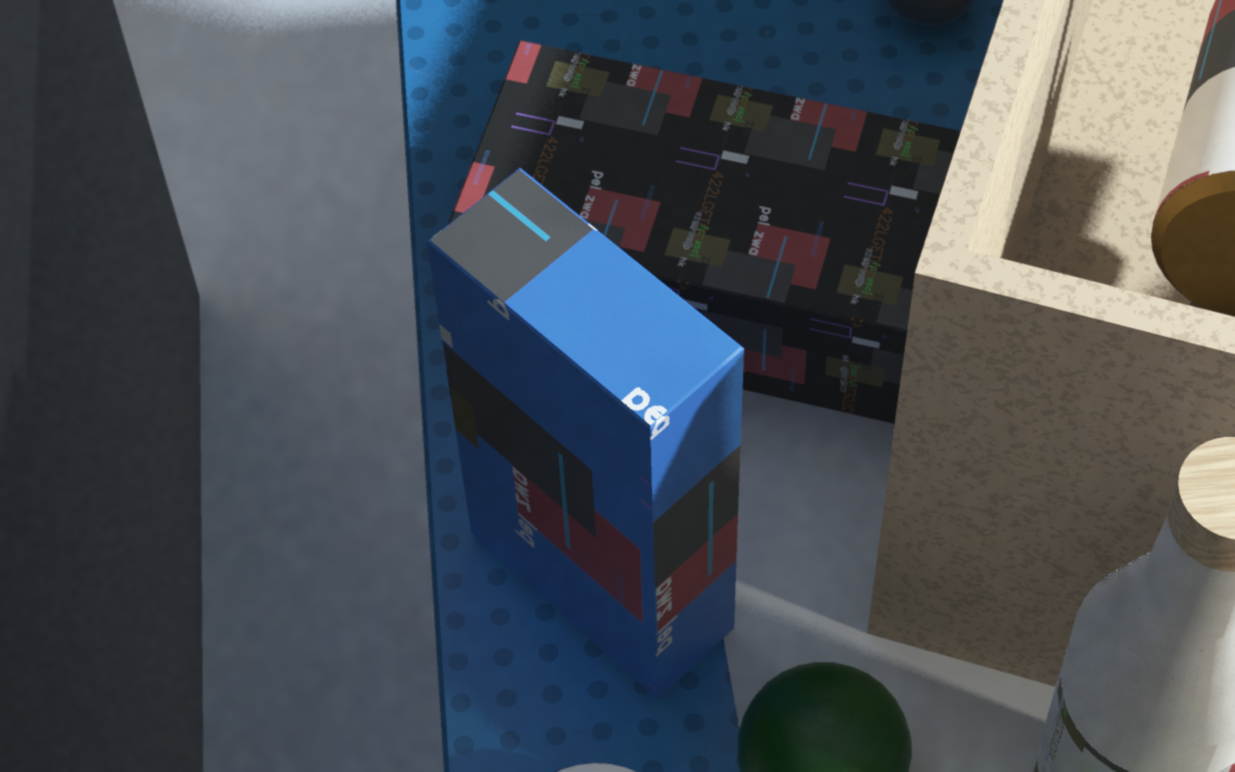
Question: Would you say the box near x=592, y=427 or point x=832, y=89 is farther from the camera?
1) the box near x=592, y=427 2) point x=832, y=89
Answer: 2) point x=832, y=89

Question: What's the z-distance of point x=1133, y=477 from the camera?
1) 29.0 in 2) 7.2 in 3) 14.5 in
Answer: 1) 29.0 in

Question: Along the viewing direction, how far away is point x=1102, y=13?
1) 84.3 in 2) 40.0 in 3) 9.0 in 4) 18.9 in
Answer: 2) 40.0 in

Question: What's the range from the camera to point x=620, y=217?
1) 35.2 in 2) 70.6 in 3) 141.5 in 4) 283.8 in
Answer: 1) 35.2 in

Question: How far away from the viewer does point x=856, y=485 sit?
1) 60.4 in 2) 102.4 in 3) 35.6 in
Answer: 3) 35.6 in

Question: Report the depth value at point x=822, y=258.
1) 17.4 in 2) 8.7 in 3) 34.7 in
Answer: 3) 34.7 in

